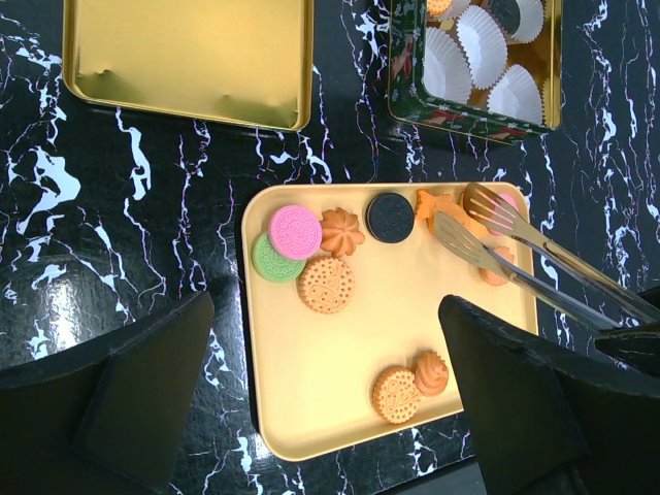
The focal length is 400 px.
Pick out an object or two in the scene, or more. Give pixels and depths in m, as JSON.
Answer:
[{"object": "gold lid", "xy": [186, 52], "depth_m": 0.302}, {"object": "yellow tray", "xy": [309, 392], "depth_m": 0.335}, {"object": "tin", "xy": [464, 116], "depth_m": 0.362}]

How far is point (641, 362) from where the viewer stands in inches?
10.40

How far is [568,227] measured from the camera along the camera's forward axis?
1.558 ft

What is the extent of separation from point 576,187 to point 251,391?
44.0cm

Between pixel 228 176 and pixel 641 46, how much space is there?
598 millimetres

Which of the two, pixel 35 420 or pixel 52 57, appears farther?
pixel 52 57

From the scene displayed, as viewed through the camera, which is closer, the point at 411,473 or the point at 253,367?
the point at 253,367

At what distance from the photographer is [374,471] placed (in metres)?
0.36

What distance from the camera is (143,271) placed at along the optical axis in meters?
0.29

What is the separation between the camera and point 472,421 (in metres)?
0.12

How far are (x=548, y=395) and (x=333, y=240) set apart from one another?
265 mm

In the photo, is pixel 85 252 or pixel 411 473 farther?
pixel 411 473

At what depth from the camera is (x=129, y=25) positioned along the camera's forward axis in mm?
287

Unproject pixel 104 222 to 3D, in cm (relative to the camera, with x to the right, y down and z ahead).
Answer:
(-15.9, -2.0, 28.0)

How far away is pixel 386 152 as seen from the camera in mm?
375

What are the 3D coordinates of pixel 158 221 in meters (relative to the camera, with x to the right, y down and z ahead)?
(-0.127, -0.022, 0.294)

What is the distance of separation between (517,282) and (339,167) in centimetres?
17.7

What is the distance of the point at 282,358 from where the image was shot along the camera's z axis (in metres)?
0.33
